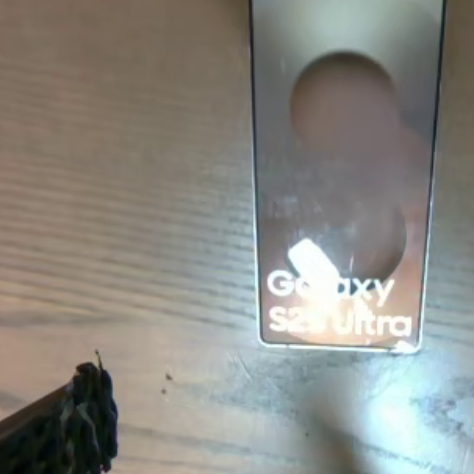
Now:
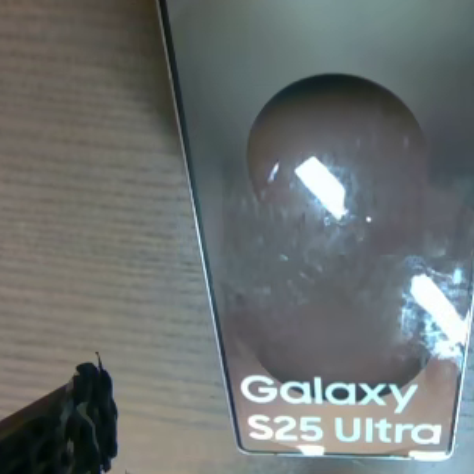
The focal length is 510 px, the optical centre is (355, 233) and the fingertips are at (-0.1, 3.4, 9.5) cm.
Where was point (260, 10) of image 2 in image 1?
[305, 14]
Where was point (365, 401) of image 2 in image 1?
[356, 294]
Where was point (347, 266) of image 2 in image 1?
[348, 182]
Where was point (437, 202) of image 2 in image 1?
[405, 139]
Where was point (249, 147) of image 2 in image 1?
[291, 101]
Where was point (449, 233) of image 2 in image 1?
[413, 161]
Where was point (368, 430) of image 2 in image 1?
[358, 323]
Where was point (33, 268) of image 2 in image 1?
[133, 186]
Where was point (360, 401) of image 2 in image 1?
[353, 294]
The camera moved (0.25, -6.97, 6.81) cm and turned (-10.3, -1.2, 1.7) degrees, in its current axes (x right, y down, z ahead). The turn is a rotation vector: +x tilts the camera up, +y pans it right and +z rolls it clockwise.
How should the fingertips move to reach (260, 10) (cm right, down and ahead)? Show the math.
Match in image 1: (305, 14)
Lens distortion: small
Without the rotation = (305, 14) rotated by (10.3, 1.2, -1.7) degrees = (303, -103)
Shift in y = -103 - 10 = -113 px
Pixels from centre = -103 - 233 = -336 px
Depth = (focal length · move down - pixels from centre · move ahead) / shift = (510 · (-6.97) - (-336) · 6.81) / (-113) = (-3554.7 - (-2288.16)) / (-113) = -1266.54 / (-113) = 11.2 cm
Right of the camera = (x - centre x) · depth / focal length = (260 - 355) · 11.2 / 510 = -2.1 cm
Down from the camera = (y - centre y) · depth / focal length = (10 - 233) · 11.2 / 510 = -4.9 cm
Offset = (right, down, depth) - fingertips = (-2.1, -4.9, 11.2) - (-0.1, 3.4, 9.5) = (-2.0, -8.3, 1.7) cm
Between the fingers? no
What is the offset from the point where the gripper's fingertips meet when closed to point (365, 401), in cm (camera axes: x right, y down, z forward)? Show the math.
Match in image 1: (356, 294)
Lens distortion: small
Without the rotation = (356, 294) rotated by (10.3, 1.2, -1.7) degrees = (367, 202)
Shift in y = 202 - 401 = -199 px
Pixels from centre = 202 - 233 = -31 px
Depth = (focal length · move down - pixels from centre · move ahead) / shift = (510 · (-6.97) - (-31) · 6.81) / (-199) = (-3554.7 - (-211.11)) / (-199) = -3343.59 / (-199) = 16.8 cm
Right of the camera = (x - centre x) · depth / focal length = (365 - 355) · 16.8 / 510 = 0.3 cm
Down from the camera = (y - centre y) · depth / focal length = (401 - 233) · 16.8 / 510 = 5.5 cm
Offset = (right, down, depth) - fingertips = (0.3, 5.5, 16.8) - (-0.1, 3.4, 9.5) = (0.4, 2.1, 7.3) cm
Between the fingers? no
